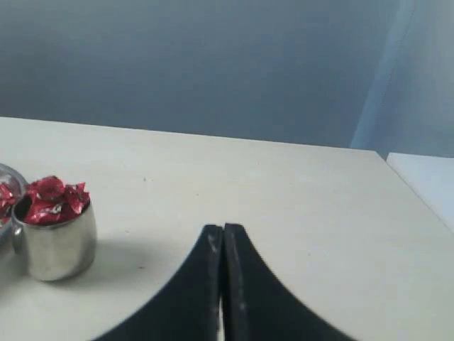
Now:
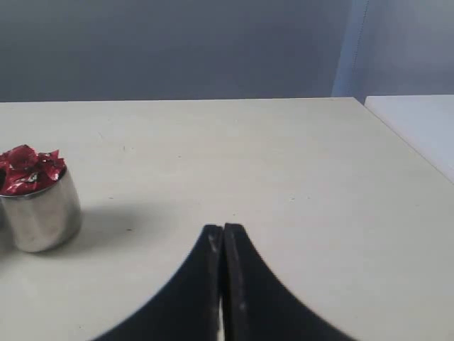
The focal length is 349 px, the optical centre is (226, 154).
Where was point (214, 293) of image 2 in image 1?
on the gripper
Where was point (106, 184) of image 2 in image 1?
[123, 216]
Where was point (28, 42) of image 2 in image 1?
[66, 65]
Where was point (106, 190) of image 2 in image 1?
[122, 223]
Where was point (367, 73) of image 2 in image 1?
[391, 127]
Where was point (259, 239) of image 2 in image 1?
hidden
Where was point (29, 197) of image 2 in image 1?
[51, 228]
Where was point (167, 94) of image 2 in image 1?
[191, 127]
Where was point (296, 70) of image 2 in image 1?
[320, 117]
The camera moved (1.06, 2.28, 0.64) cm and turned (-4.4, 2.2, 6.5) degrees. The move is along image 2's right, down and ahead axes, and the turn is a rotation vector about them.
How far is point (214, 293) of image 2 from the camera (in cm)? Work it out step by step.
Match in image 1: it moves with the camera, so can't triangulate
Depth ~ 7.7 cm
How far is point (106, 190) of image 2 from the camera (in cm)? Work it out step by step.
Match in image 1: (122, 223)
Lens distortion: small
Without the rotation = (122, 223) rotated by (4.4, -2.2, -6.5) degrees = (116, 208)
Parallax in y = 208 - 190 = 18 px
Pixels from centre = 208 - 154 = 54 px
Depth = (focal length * move down - pixels from centre * move ahead) / parallax = (349 * 2.28 - 54 * 0.64) / 18 = (795.72 - 34.56) / 18 = 761.16 / 18 = 42.3 cm
